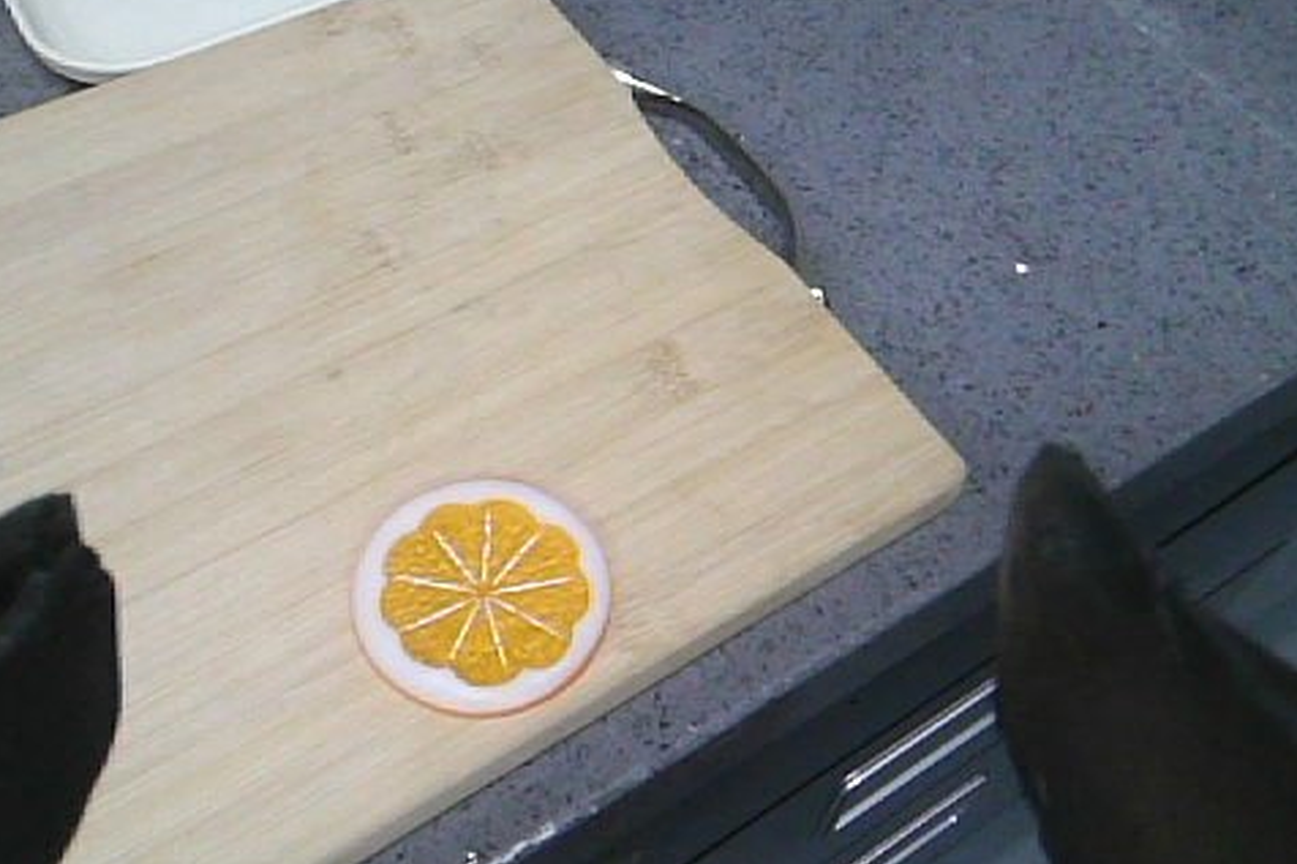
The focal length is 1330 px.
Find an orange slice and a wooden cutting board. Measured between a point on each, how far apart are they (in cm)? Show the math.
Orange slice: pixel (483, 592), depth ~ 30.5 cm
Wooden cutting board: pixel (344, 263), depth ~ 36.7 cm
Gap across the image ~ 8.9 cm
Depth gap = 36.7 - 30.5 = 6.2 cm
Straight-line distance = sqrt(gap across the image**2 + depth gap**2) = sqrt(8.9**2 + 6.2**2) = 10.8 cm
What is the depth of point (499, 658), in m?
0.296
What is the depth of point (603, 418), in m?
0.338
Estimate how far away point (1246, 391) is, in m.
0.364
